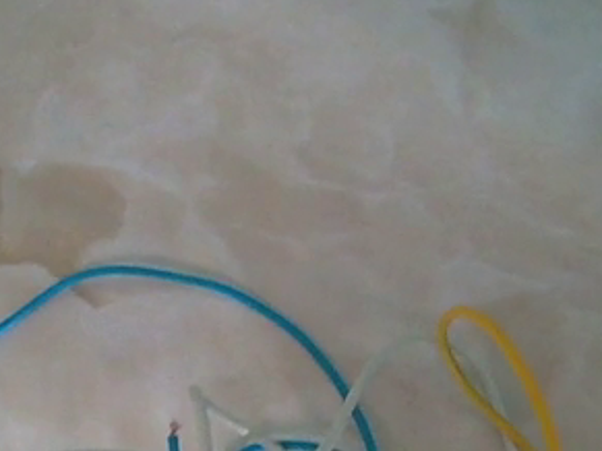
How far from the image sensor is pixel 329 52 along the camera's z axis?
180 mm

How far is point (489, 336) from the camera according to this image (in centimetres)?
16.1

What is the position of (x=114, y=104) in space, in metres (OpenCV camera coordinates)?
(-0.041, -0.027, 0.188)

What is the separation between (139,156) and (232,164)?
0.021m

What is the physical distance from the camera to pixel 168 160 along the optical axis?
0.599 feet

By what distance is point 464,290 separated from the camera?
164 mm

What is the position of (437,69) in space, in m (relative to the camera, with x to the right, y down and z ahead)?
(0.030, -0.034, 0.175)

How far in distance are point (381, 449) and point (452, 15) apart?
0.307 ft

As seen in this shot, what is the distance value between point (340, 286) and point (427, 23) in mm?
60

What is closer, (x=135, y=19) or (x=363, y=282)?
(x=363, y=282)

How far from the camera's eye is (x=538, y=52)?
0.560ft

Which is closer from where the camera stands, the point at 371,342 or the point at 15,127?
the point at 371,342

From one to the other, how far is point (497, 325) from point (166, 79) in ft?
0.297

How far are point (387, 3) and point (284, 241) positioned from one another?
57 mm

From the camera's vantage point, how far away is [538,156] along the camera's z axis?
16.6 cm

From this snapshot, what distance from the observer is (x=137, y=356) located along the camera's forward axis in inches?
6.89

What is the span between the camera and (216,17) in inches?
7.38

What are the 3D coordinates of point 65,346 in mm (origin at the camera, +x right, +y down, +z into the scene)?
(-50, 26, 179)

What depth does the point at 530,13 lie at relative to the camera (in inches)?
6.81

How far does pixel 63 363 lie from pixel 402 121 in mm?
88
